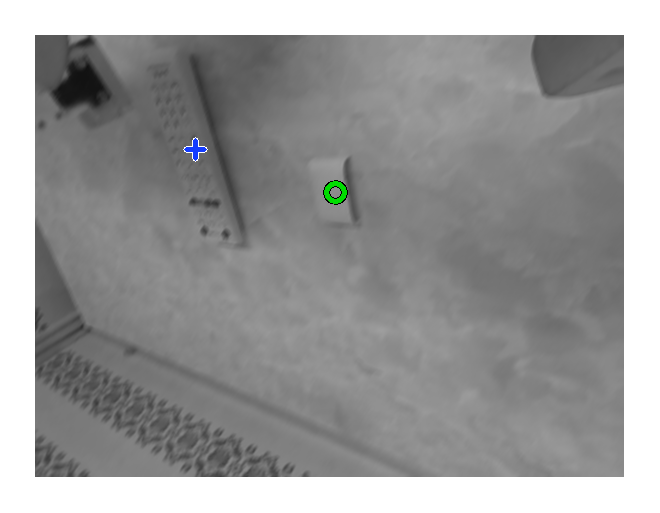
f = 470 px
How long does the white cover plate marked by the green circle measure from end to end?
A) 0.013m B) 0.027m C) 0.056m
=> C) 0.056m
